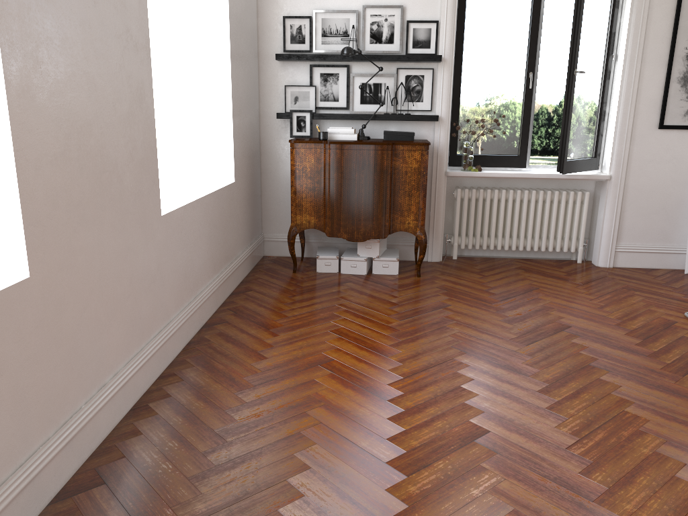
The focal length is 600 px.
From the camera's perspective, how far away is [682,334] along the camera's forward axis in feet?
13.5

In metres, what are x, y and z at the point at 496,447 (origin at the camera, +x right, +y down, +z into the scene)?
(0.69, 0.80, 2.71)

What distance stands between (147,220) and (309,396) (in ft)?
4.18

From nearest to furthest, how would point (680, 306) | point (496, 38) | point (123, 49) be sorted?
point (123, 49)
point (680, 306)
point (496, 38)

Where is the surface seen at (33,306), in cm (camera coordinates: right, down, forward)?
(-113, 13, 217)

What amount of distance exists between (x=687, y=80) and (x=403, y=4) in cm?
266

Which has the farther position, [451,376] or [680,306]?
[680,306]

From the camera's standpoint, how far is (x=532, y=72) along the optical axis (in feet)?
18.8

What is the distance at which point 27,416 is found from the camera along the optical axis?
84.9 inches

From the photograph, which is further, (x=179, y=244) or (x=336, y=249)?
(x=336, y=249)

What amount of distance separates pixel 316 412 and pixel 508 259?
375 centimetres

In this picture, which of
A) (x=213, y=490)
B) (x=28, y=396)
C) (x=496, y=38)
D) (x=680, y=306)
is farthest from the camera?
(x=496, y=38)

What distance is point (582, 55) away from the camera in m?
5.28

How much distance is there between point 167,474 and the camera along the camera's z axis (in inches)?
97.4

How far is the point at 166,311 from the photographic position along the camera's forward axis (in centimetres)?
349

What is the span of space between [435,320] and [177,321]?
71.6 inches

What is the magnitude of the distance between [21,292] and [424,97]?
14.2ft

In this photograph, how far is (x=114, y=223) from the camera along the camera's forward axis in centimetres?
279

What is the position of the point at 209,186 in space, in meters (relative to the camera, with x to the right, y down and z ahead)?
(-1.05, -0.66, 4.63)

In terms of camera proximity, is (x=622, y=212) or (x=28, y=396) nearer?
(x=28, y=396)

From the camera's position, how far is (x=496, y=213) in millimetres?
5969

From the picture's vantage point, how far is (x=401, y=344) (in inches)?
153

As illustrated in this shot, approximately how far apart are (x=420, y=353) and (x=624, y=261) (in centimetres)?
318
